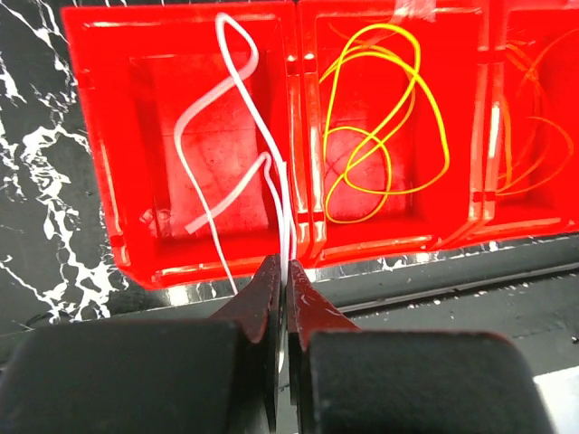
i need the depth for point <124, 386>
1.2 inches
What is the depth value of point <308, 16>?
7.6 inches
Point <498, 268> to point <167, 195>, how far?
13.0 inches
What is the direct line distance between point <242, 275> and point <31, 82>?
8.0 inches
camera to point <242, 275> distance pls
10.5 inches
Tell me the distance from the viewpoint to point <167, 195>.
11.0 inches
